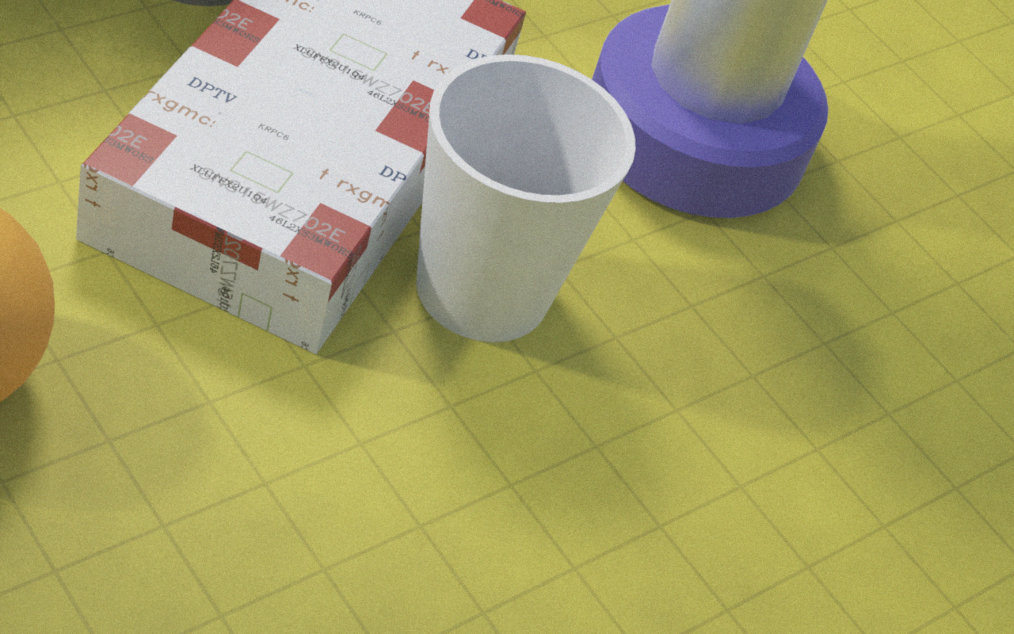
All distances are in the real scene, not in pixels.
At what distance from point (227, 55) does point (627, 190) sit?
158 millimetres

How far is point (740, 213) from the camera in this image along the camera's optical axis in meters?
0.700

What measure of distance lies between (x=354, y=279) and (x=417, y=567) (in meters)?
0.105

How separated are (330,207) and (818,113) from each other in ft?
0.659

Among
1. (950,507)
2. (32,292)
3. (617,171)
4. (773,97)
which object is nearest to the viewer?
(32,292)

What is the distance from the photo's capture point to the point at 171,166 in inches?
23.99

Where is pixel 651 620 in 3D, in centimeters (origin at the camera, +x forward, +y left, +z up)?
(57.8, -4.5, -9.4)

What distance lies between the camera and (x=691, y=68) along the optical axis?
0.676 m

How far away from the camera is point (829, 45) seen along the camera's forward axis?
2.590ft

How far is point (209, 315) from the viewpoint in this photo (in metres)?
0.620

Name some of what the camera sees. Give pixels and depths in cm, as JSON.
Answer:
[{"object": "cup", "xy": [499, 230], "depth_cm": 58.8}]

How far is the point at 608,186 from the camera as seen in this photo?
1.918 feet

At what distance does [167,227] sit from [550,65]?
0.448ft

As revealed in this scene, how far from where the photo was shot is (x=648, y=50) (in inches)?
27.76

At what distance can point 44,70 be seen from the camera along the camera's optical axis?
26.70 inches

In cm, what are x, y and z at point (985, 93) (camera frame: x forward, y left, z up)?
(79.1, -20.3, 9.5)

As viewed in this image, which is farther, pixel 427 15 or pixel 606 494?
pixel 427 15

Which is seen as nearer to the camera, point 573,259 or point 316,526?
point 316,526
